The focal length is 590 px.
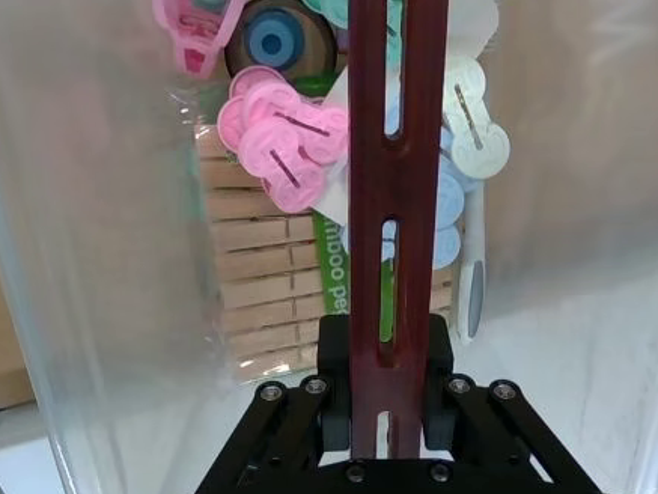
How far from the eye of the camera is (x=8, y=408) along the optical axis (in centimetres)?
39.8

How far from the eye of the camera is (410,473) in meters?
0.120

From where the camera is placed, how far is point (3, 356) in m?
0.382

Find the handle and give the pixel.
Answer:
(401, 91)

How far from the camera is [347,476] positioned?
12.0cm
